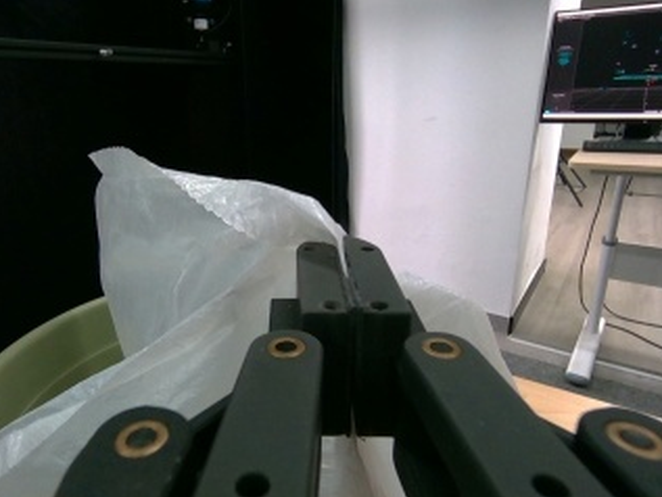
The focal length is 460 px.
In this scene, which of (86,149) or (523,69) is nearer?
(86,149)

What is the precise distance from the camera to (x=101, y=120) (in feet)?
3.88

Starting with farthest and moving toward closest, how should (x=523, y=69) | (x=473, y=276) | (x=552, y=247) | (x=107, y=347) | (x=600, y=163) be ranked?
(x=552, y=247)
(x=473, y=276)
(x=523, y=69)
(x=600, y=163)
(x=107, y=347)

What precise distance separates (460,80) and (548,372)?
1077 mm

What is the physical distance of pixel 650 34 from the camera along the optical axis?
1471 millimetres

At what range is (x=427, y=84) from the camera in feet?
5.74

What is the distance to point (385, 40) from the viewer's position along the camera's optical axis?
1.76m

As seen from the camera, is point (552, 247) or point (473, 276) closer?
point (473, 276)

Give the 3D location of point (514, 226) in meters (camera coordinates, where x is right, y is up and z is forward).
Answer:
(0.683, 0.082, 1.753)

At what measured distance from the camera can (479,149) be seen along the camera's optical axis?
1.73 m

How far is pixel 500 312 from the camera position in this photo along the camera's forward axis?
1.85 metres

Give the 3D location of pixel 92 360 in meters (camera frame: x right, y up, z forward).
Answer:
(-0.143, -0.067, 0.262)

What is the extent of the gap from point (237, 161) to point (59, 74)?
0.65 m

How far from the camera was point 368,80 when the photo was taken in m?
1.84

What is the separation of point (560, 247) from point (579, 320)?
3.173 ft

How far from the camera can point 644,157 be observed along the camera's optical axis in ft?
4.49

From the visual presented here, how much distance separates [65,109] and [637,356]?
2.02 m
